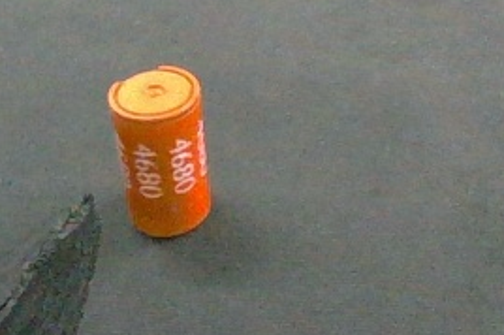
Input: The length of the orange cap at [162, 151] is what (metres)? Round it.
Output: 0.09 metres
